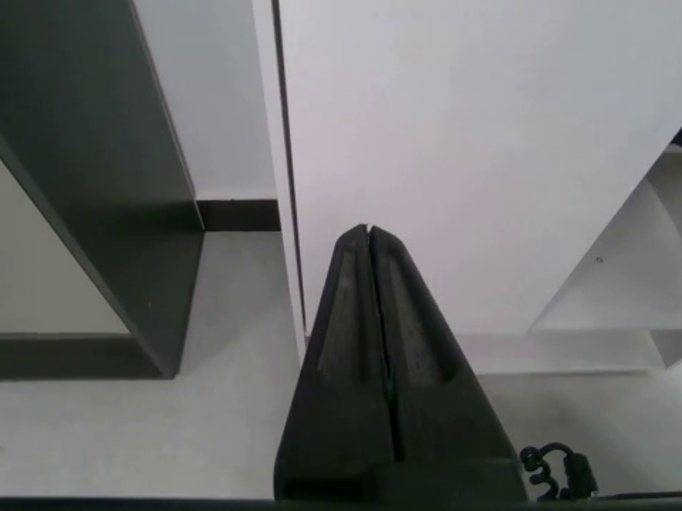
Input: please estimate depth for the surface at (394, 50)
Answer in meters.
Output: 0.228 m
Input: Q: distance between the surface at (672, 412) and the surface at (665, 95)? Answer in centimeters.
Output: 48.2 cm
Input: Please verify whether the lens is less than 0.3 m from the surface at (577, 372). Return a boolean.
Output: False
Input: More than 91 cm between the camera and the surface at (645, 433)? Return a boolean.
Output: False
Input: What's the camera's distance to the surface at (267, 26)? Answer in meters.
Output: 0.220 m
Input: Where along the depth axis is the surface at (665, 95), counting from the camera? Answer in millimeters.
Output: 251 mm
